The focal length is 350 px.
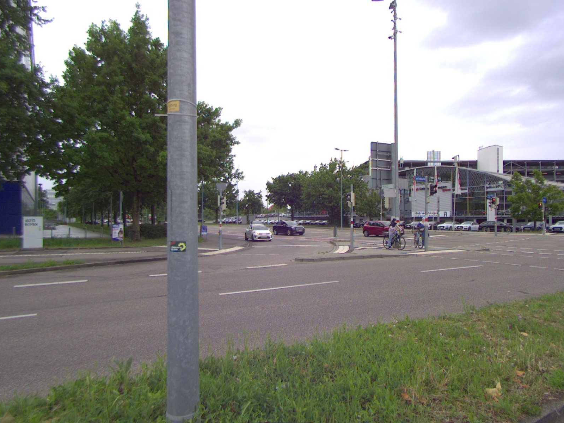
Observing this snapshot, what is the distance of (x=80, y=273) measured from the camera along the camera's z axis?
946cm

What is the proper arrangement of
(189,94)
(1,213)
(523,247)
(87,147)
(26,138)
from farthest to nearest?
1. (1,213)
2. (26,138)
3. (87,147)
4. (523,247)
5. (189,94)

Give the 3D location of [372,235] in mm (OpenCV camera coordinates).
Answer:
(8050, 2037, 31051)

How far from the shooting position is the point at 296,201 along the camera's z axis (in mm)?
75307

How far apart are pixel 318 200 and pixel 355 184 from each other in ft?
27.8

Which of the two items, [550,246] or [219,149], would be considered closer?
[550,246]

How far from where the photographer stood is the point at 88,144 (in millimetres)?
19868

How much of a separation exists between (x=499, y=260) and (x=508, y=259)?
2.37ft

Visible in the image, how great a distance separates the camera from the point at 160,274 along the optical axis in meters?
9.38

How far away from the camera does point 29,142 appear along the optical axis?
73.5 feet

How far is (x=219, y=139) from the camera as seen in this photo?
84.8 ft

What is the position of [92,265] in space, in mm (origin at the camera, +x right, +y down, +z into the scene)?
(-6410, 1759, 11657)

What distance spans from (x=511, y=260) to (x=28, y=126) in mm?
24113

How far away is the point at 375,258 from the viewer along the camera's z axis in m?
12.3

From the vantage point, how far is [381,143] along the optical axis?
22.2 meters

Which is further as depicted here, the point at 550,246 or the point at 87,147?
the point at 87,147

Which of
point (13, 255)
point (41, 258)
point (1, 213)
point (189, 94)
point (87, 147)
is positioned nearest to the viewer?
point (189, 94)

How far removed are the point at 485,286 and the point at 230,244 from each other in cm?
1722

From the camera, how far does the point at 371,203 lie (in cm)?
5866

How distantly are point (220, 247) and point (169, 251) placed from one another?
405 cm

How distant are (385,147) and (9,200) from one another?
32657 millimetres

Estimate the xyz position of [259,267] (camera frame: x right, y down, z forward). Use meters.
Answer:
(-0.67, 1.64, 10.50)
